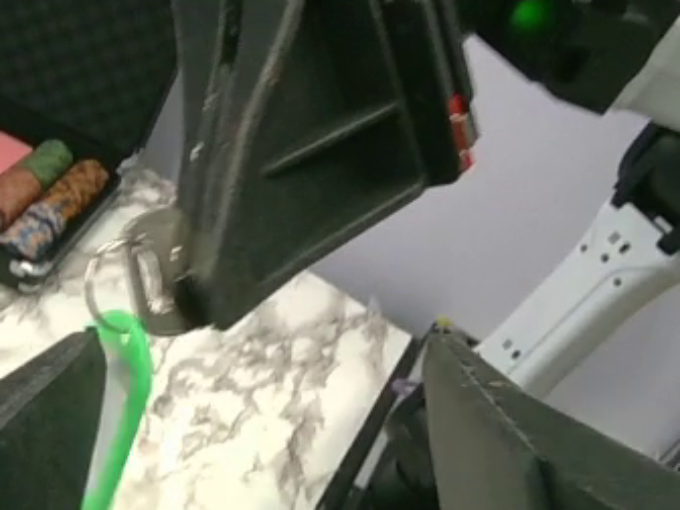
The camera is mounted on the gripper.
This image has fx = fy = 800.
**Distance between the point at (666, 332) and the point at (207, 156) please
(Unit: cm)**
77.1

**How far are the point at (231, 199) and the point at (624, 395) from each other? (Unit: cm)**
81.3

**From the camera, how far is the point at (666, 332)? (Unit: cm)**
84.2

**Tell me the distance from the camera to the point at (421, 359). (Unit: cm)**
86.1

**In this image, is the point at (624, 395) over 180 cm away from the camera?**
No.

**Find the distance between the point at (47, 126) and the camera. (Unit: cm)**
85.5

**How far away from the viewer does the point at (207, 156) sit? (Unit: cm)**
17.2

